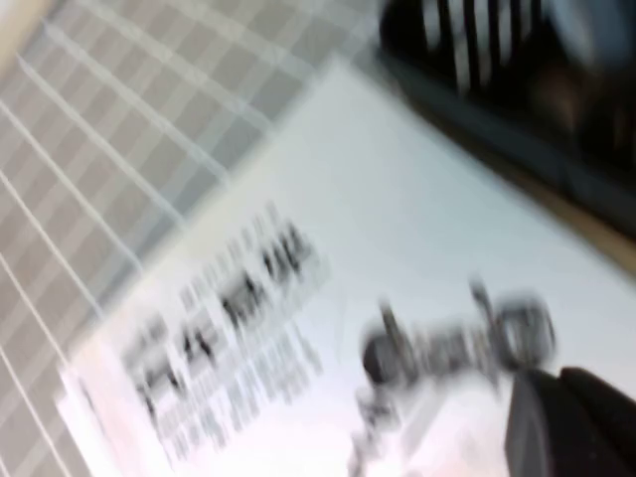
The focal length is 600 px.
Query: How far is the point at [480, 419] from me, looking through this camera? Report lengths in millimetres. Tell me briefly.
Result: 173 mm from the camera.
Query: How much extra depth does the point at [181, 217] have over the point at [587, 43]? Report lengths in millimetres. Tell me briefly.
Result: 133 mm, approximately.
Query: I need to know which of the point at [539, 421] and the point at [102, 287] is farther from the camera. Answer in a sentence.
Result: The point at [102, 287], it's more distant.
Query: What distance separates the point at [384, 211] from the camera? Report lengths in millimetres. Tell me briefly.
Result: Roughly 215 mm from the viewpoint.
